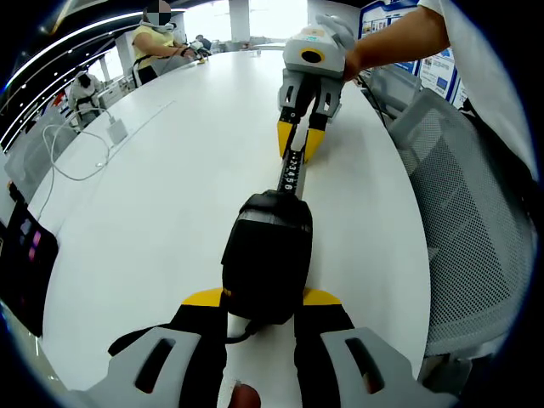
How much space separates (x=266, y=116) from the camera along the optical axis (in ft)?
1.085

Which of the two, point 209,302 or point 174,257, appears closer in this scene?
point 209,302

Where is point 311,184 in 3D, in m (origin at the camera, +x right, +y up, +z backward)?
(0.057, 0.030, -0.225)

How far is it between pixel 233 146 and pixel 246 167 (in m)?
0.058

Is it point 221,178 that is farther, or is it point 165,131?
point 165,131

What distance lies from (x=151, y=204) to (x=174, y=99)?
0.441 m

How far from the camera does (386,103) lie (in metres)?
0.979

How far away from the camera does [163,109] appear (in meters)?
0.406

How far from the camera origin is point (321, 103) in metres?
0.202

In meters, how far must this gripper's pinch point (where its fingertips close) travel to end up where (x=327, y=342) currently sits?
0.066

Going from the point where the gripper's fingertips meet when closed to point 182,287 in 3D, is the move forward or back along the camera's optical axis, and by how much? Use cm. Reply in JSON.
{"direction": "forward", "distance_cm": 3.5}

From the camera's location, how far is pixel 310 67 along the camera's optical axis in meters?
0.169

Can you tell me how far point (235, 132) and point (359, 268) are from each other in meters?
0.283

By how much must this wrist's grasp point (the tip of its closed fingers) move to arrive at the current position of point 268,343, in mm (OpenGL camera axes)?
(-3, -58, -6)

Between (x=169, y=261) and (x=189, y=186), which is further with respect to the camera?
(x=189, y=186)

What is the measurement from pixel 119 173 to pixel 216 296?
31.5 cm

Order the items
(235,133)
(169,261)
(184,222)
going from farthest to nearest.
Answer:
1. (235,133)
2. (184,222)
3. (169,261)

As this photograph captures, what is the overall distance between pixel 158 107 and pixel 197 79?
30.1 centimetres

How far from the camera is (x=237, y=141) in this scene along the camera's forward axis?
279 mm

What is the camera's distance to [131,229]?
0.608 ft

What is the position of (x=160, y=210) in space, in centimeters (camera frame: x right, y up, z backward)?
(-13.7, -0.4, -20.3)

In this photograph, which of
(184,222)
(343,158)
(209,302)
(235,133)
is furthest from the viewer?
(235,133)

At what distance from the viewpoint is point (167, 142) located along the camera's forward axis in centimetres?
29.3

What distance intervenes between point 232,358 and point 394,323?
16.5cm

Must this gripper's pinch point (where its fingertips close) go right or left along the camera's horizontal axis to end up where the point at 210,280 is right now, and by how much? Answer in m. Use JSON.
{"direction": "left", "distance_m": 0.058}

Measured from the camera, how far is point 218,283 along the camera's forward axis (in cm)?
15.6

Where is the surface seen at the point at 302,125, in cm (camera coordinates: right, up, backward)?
(6.6, 15.4, -31.0)
